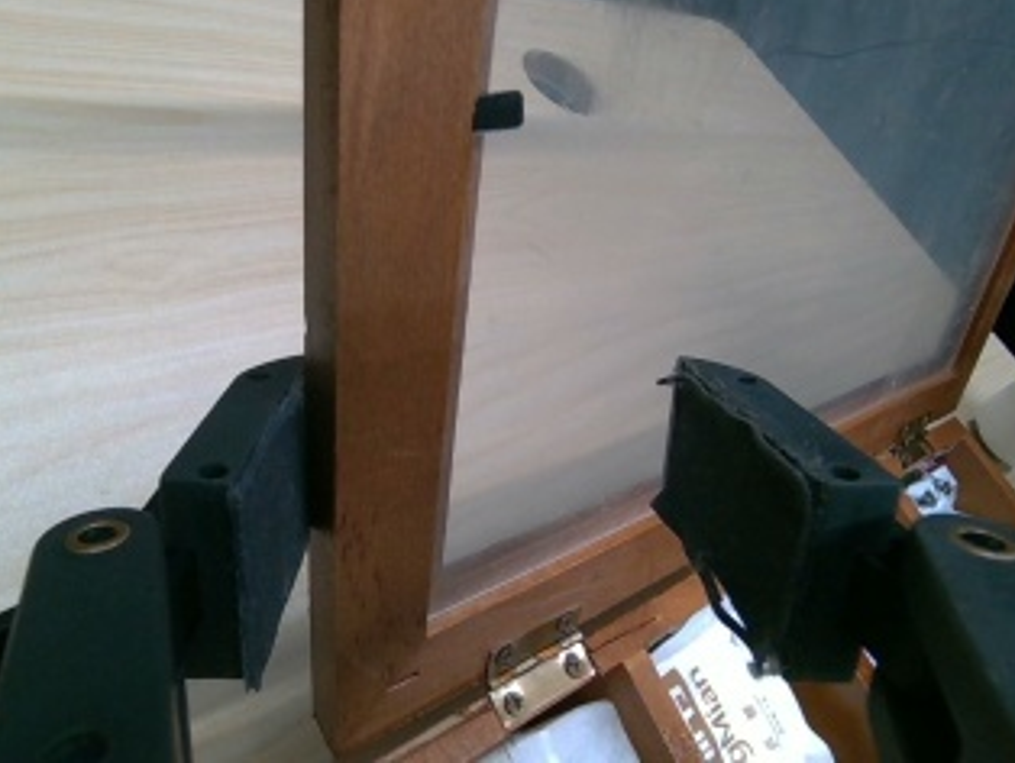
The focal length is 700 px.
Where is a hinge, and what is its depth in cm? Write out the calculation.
Position in the image: (538, 664)
Opposite edges: (524, 638), (555, 698)
Apparent size = √((555 - 524)² + (698 - 638)²) = 68 px
Actual size ≈ 1.3 cm
Distance = focal length · actual size / apparent size = 700 · 1.3 / 68 = 13.4 cm
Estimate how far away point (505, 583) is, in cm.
12.1
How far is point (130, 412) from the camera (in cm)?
17.9
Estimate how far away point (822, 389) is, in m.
0.192
